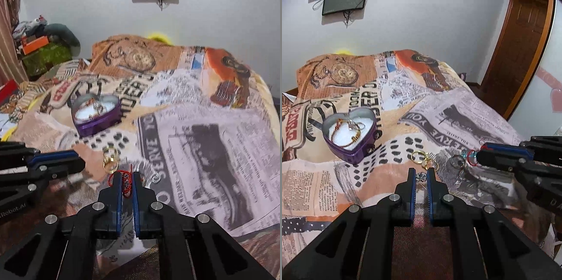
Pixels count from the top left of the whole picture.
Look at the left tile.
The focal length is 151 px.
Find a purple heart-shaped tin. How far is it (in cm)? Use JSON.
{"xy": [96, 118], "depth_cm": 25.7}
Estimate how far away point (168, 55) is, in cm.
60.1
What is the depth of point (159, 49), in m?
0.619
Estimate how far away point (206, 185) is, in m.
0.154
